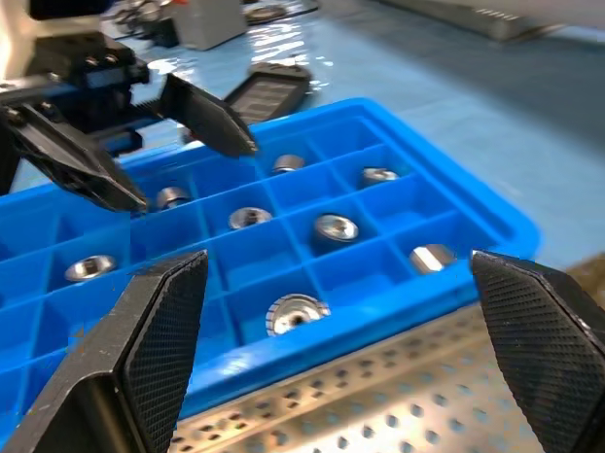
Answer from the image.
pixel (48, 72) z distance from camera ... 7 in
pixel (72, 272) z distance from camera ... 10 in
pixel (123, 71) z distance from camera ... 8 in
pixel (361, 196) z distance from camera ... 11 in
